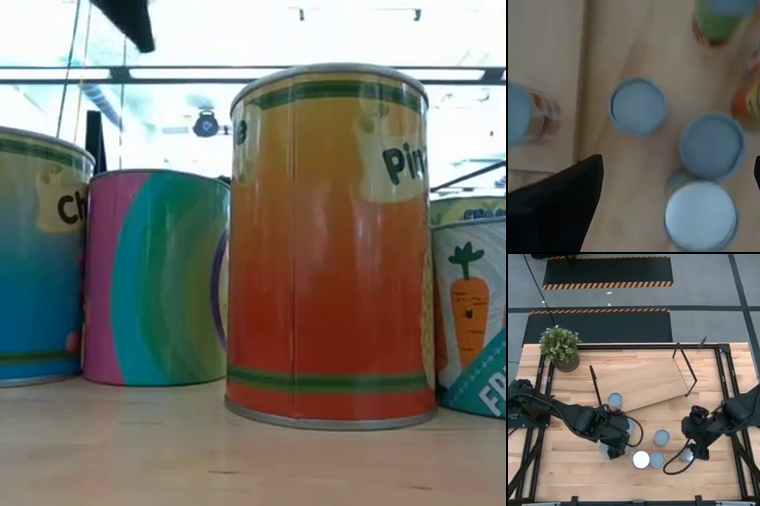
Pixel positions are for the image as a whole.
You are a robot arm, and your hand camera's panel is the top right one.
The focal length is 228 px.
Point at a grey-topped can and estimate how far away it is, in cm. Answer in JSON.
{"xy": [712, 145], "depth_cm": 22.9}
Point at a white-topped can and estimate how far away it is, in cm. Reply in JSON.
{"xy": [701, 215], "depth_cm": 21.0}
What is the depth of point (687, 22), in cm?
30.7
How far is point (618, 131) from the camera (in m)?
0.304
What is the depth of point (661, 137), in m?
0.303
